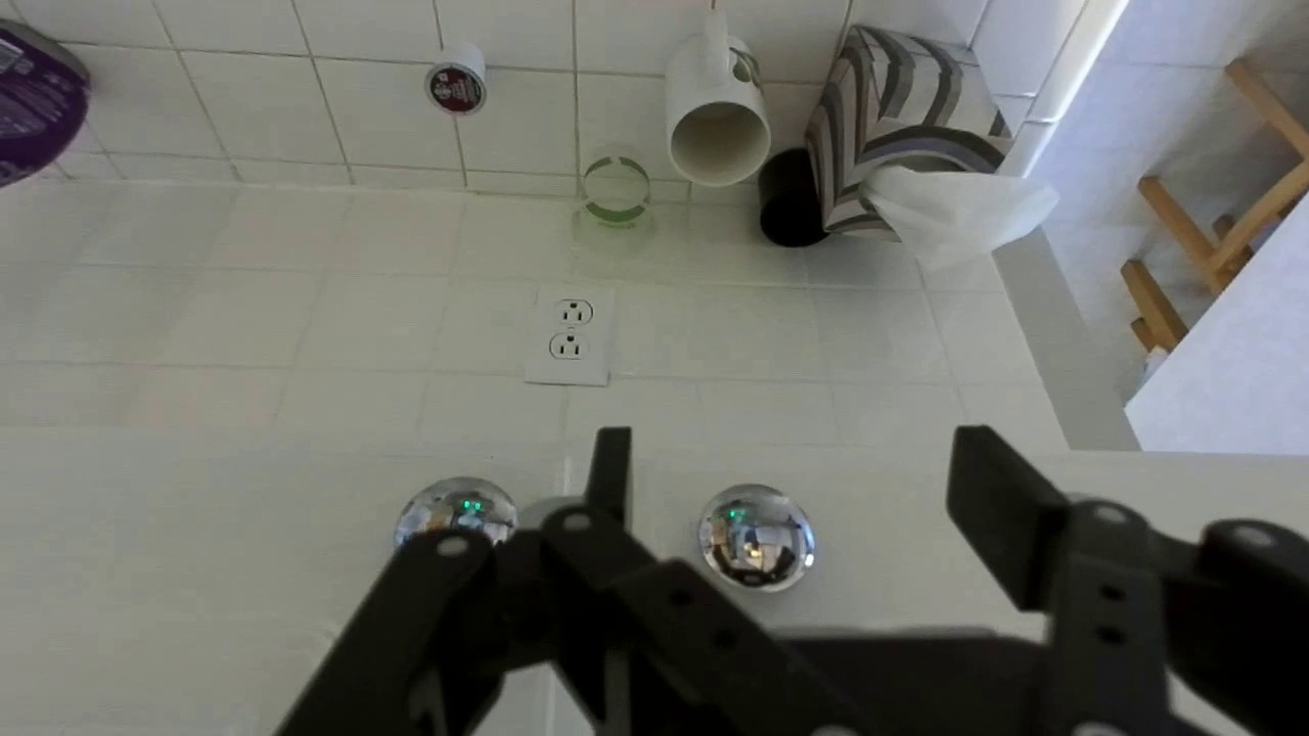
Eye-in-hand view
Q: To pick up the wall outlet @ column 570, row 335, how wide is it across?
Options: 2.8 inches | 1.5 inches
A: 2.8 inches
